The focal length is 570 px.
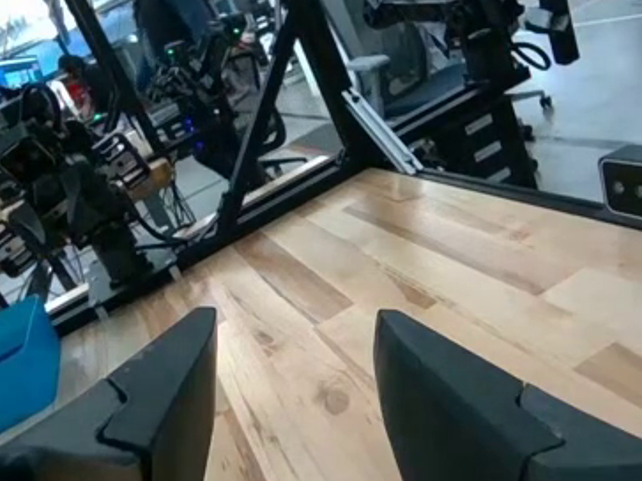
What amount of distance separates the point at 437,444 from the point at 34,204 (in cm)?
61.2

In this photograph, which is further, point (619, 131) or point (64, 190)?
point (619, 131)

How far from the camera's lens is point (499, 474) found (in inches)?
2.69

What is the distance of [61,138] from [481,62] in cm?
60.5

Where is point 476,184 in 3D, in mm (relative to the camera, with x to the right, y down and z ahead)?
(163, -59, 631)

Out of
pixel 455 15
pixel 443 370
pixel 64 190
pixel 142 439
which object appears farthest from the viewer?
pixel 455 15

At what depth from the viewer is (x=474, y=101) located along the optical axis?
864 mm

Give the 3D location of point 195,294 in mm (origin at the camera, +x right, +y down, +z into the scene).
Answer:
(-151, 65, 674)

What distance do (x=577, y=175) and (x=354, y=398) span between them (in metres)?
2.420

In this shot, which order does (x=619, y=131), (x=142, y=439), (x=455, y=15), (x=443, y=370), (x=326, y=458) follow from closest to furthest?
1. (x=142, y=439)
2. (x=443, y=370)
3. (x=326, y=458)
4. (x=455, y=15)
5. (x=619, y=131)

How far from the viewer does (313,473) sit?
0.346 meters

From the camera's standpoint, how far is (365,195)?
0.739 meters

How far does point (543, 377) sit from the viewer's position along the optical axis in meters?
0.348

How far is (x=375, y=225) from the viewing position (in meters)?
0.640

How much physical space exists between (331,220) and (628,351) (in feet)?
1.354

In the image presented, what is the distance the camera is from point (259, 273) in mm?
653

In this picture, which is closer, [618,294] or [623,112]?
[618,294]

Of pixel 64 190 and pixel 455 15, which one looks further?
pixel 455 15

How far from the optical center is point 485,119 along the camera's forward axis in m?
0.872

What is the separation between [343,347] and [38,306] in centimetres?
43.1

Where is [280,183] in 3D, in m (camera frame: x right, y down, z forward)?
(-0.063, -0.086, 0.856)

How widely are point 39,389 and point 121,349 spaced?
0.308 ft

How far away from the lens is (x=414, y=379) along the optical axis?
9.0 centimetres
